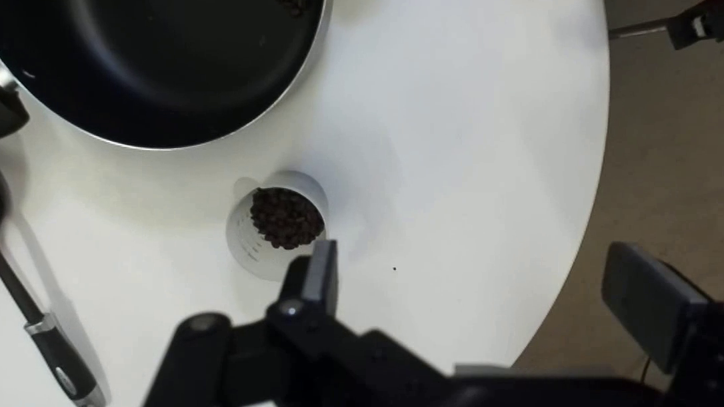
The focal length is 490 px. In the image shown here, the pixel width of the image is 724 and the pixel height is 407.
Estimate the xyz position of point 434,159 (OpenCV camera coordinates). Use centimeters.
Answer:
(6.9, -4.2, 46.3)

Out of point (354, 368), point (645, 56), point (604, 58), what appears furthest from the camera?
point (645, 56)

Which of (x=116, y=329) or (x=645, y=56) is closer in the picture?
(x=116, y=329)

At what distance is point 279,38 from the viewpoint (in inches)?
17.11

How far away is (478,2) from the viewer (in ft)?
1.38

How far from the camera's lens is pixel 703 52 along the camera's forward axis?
3.938ft

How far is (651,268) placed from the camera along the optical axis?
0.14 metres

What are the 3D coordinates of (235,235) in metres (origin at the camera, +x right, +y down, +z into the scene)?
(-0.110, 0.028, 0.428)

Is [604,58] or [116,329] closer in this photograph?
[604,58]

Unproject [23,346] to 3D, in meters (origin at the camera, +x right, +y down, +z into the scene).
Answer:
(-0.368, 0.155, 0.544)

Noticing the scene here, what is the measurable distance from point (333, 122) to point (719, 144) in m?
1.26

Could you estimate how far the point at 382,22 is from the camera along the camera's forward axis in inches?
16.95

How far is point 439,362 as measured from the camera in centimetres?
53.1

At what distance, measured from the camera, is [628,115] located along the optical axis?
1.25 metres

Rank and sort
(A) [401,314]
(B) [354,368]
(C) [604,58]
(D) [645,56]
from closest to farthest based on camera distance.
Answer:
(B) [354,368]
(C) [604,58]
(A) [401,314]
(D) [645,56]

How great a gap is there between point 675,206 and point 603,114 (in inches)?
42.39

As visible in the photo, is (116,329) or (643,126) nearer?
(116,329)

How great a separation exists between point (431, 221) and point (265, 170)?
0.17 meters

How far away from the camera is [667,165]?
1280 mm

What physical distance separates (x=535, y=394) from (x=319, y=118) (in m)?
0.39

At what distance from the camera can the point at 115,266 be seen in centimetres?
51.3

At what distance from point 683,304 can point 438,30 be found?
13.97 inches

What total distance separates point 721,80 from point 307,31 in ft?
4.11
